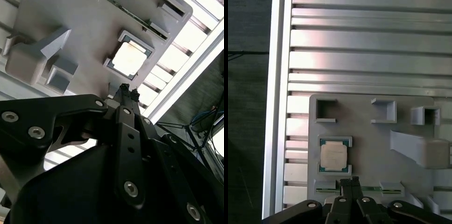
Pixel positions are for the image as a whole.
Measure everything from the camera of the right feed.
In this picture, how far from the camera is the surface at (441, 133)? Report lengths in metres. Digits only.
0.327
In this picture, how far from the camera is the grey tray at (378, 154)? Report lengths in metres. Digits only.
0.318
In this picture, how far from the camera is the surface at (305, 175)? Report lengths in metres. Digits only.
0.323
